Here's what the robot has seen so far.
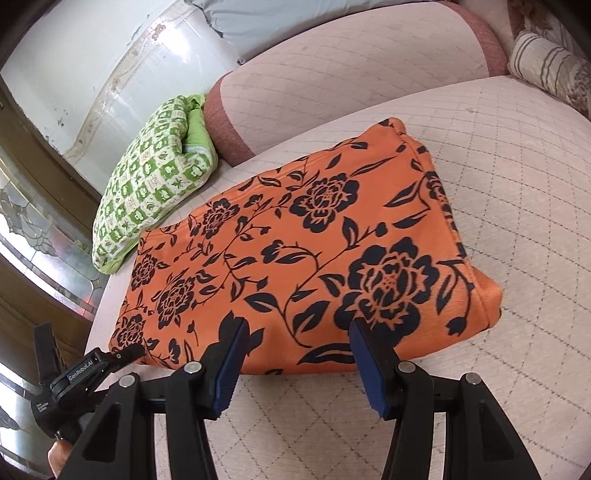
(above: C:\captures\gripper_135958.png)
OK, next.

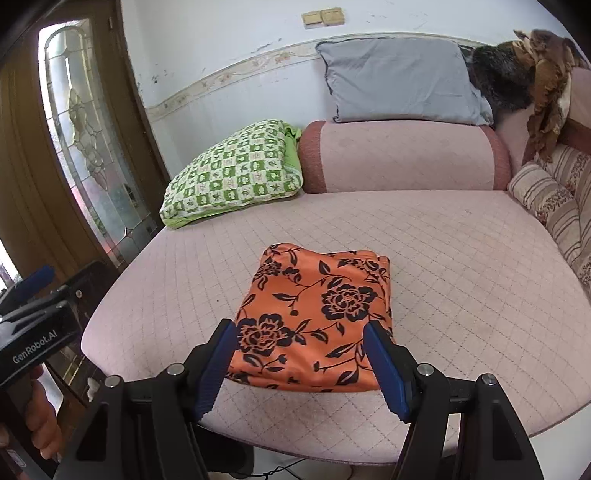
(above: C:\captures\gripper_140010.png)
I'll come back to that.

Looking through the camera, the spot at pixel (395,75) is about 0.648 m away.
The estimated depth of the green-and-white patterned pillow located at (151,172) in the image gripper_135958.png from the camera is 0.451 m.
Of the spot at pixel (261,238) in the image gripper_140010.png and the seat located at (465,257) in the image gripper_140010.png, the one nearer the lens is the seat located at (465,257) in the image gripper_140010.png.
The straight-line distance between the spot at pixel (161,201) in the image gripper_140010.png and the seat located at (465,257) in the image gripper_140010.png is 1.415 m.
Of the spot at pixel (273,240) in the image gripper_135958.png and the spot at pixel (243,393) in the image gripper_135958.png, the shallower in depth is the spot at pixel (243,393) in the image gripper_135958.png.
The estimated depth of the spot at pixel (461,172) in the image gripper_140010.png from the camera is 0.620 m.
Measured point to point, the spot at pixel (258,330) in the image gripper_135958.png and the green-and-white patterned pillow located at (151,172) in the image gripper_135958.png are 0.467 m apart.
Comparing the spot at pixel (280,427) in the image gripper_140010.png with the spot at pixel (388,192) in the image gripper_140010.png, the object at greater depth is the spot at pixel (388,192) in the image gripper_140010.png.
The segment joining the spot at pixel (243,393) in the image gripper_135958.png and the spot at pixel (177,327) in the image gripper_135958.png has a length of 0.101 m.
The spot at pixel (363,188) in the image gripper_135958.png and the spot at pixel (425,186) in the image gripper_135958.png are 0.062 m apart.
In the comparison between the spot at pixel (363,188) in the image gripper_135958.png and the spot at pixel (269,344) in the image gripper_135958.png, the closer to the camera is the spot at pixel (269,344) in the image gripper_135958.png.
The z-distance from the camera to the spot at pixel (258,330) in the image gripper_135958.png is 0.169 m.
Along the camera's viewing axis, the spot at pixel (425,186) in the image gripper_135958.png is 0.151 m out.
